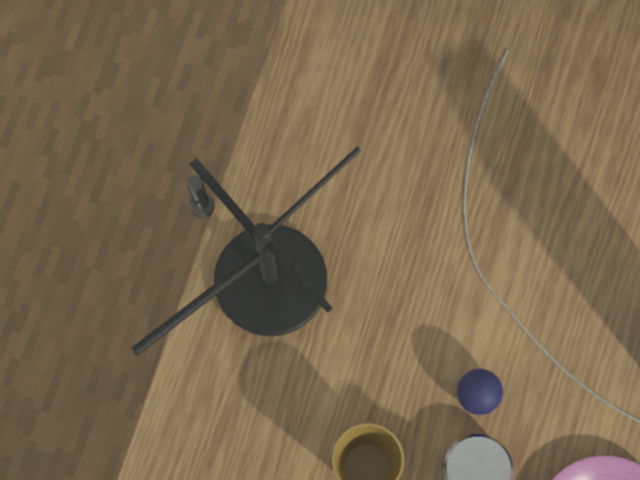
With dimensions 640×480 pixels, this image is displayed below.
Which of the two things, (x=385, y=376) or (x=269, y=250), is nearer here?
(x=269, y=250)

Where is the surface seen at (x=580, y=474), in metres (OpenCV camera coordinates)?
(0.316, 0.285, 1.865)

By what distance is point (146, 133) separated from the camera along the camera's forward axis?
2.849 meters

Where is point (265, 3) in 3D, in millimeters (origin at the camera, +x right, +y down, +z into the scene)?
(-103, -448, 2909)

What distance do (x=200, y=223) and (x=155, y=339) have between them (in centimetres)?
110.5

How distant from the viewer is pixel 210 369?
6.282 feet

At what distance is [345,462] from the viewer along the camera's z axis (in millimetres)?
1882

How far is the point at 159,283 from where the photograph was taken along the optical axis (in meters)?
2.781

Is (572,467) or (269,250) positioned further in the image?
(572,467)

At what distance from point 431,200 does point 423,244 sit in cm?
5.9

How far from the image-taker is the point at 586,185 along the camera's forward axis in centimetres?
196.7

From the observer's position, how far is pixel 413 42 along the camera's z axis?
2.016 metres

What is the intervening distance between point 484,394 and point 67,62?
4.393 ft

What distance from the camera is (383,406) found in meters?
1.902

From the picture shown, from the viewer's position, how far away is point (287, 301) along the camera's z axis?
1920 mm

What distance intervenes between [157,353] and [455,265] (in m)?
0.945
